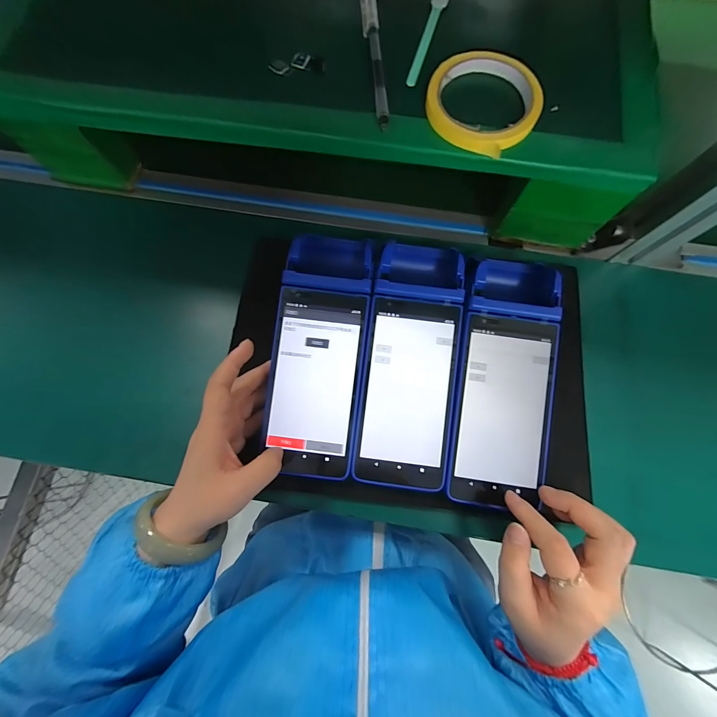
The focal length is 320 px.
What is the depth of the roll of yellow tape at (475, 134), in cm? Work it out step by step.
Opposite edges: (425, 104), (543, 104)
Actual size ≈ 9.6 cm
Size in the image = 543 − 425 = 118 px
Distance from the camera = focal length × actual size ÷ size in the image = 320 × 9.6 ÷ 118 = 26.0 cm
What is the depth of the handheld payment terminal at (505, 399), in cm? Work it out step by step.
Opposite edges: (518, 262), (493, 507)
Actual size ≈ 22.5 cm
Size in the image = √((518 − 493)² + (507 − 262)²) = 246 px
Distance from the camera = focal length × actual size ÷ size in the image = 320 × 22.5 ÷ 246 = 29.3 cm
